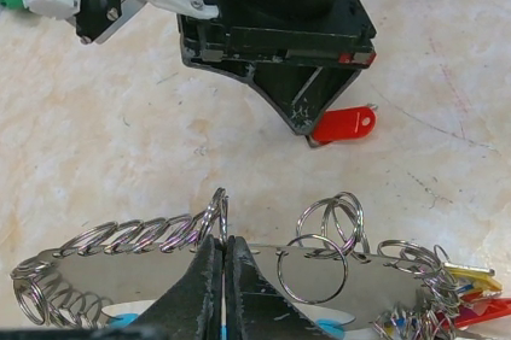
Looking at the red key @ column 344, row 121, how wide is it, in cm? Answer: 2.0 cm
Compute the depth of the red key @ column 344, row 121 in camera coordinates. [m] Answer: 0.309 m
